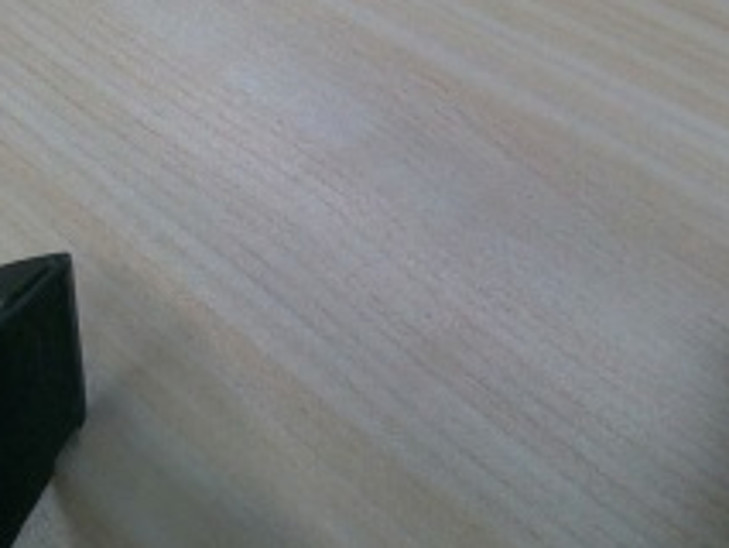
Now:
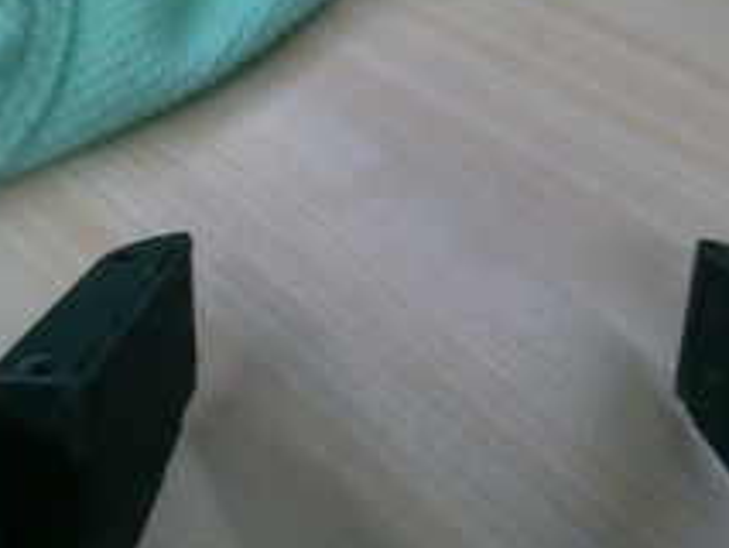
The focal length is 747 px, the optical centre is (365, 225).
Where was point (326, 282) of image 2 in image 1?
[324, 256]
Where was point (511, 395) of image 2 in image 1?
[533, 375]
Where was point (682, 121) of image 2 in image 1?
[706, 75]
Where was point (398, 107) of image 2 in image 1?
[397, 67]
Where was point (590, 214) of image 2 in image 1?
[611, 175]
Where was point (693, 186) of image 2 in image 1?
[721, 144]
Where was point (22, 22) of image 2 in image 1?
moved
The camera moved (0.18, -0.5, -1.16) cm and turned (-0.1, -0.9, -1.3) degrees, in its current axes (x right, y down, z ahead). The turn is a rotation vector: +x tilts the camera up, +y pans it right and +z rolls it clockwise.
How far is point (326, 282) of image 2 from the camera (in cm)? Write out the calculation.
Same point in image 1: (324, 256)
Lens distortion: small
Corrected for the turn = (324, 256) rotated by (0.1, 0.9, 1.3) degrees = (335, 254)
Parallax in y = 254 - 282 = -28 px
Pixels from centre = 254 - 225 = 29 px
Depth = (focal length * move down - pixels from centre * move ahead) / parallax = (747 * (-0.5) - 29 * (-1.16)) / (-28) = (-373.5 - (-33.64)) / (-28) = -339.86 / (-28) = 12.1 cm
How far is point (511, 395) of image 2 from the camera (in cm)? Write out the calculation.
Same point in image 1: (533, 375)
Lens distortion: small
Corrected for the turn = (533, 375) rotated by (0.1, 0.9, 1.3) degrees = (542, 378)
Parallax in x = 542 - 511 = 31 px
Pixels from centre = 542 - 365 = 177 px
Depth = (focal length * move right - pixels from centre * move ahead) / parallax = (747 * 0.18 - 177 * (-1.16)) / 31 = (134.46 - (-205.32)) / 31 = 339.78 / 31 = 11.0 cm
